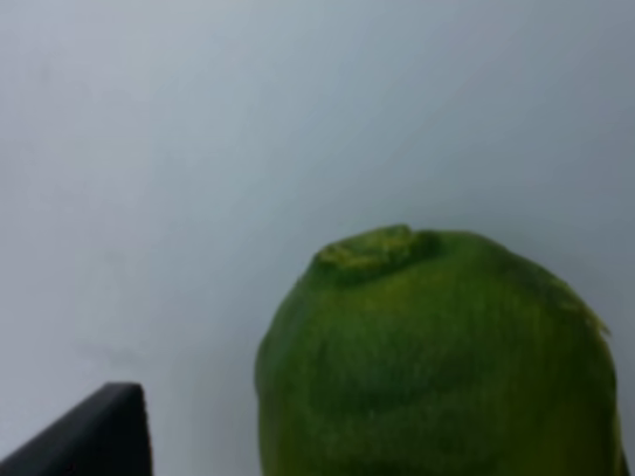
Pointing the fingers straight at the green fruit calls for a shift of 1 centimetre right and 1 centimetre up.
